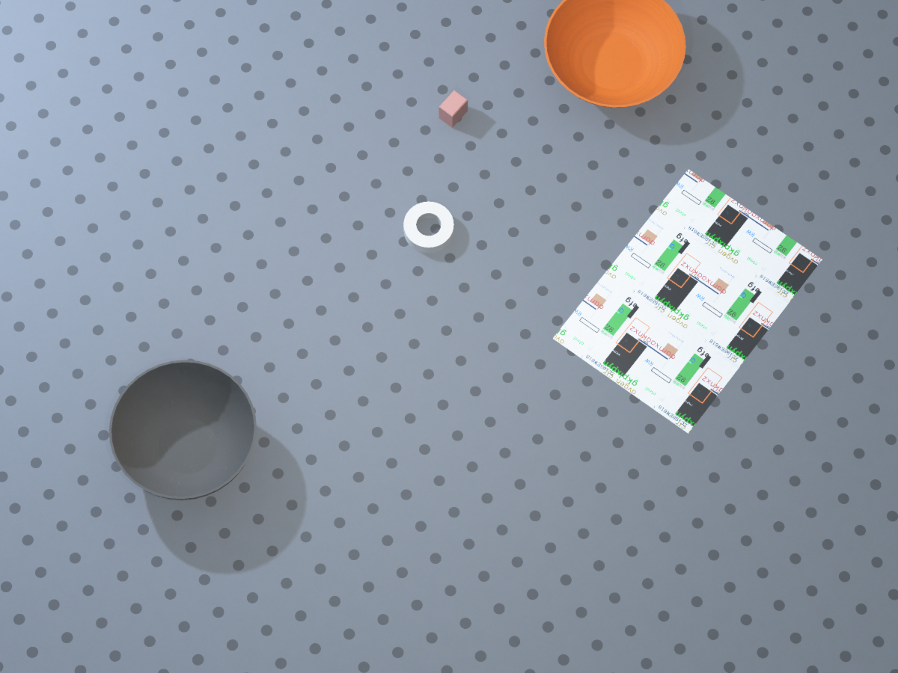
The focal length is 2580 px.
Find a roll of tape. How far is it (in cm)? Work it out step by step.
Position in the image: (428, 241)
Endpoints: (428, 202), (428, 253)
Size in pixels = 253 - 202 = 51 px
Physical size ≈ 6.8 cm
Distance from the camera = focal length × physical size / size in pixels = 2580 × 6.8 / 51 = 344.0 cm
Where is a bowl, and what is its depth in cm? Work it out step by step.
Position in the image: (614, 49)
Endpoints: (545, 53), (684, 53)
Size in pixels = 684 - 545 = 139 px
Physical size ≈ 18.0 cm
Distance from the camera = focal length × physical size / size in pixels = 2580 × 18.0 / 139 = 334.1 cm
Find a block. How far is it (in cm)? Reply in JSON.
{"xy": [453, 108], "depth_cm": 333.5}
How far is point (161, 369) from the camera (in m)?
3.172
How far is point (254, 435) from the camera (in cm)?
313.4
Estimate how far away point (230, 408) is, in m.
3.193
